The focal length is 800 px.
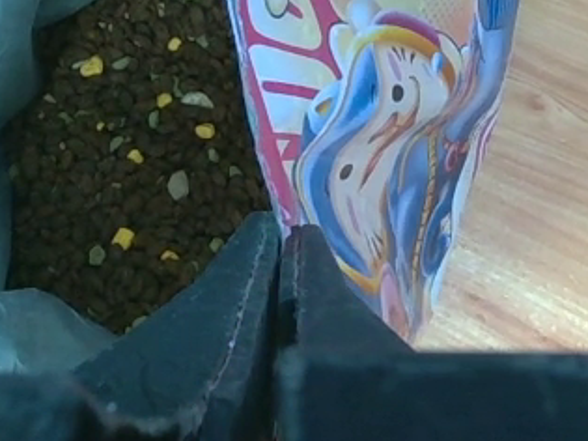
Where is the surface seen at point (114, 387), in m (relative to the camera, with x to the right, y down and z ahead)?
(-0.017, 0.015, 0.078)

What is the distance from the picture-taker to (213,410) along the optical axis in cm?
7.0

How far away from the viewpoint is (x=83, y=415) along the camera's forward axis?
40 millimetres

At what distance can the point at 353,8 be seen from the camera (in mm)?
154

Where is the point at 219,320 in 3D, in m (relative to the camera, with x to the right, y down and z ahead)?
(-0.009, 0.012, 0.097)

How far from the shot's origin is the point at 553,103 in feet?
1.389

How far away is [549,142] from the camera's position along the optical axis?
0.426 m

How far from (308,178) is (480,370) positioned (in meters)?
0.106

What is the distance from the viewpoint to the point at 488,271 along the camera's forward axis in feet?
1.448

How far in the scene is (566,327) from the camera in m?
0.439

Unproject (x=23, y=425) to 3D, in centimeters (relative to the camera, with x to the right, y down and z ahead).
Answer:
(-1.1, 0.9, 3.5)

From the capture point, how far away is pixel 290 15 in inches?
5.61

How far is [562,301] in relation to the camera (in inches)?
17.23
